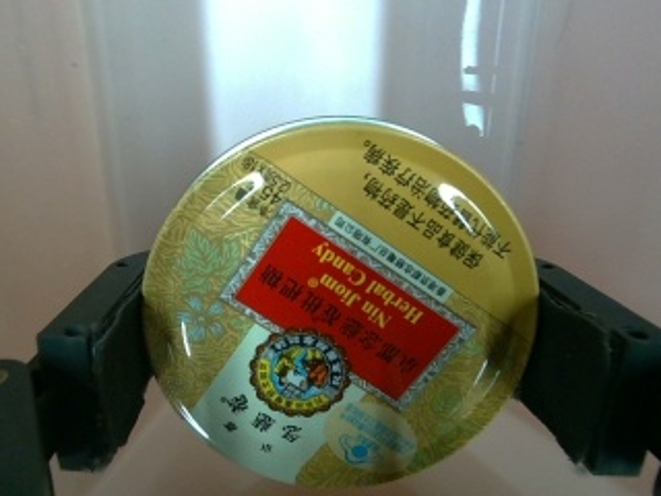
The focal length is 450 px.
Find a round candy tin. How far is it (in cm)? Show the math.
Pixel: (339, 290)
Opposite edges: (205, 438), (472, 171)
Apparent size = √((472 - 205)² + (438 - 171)²) = 378 px
Physical size ≈ 6.2 cm
Distance = focal length × physical size / apparent size = 450 × 6.2 / 378 = 7.4 cm
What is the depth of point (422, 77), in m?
0.15
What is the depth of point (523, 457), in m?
0.20
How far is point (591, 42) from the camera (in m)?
0.15
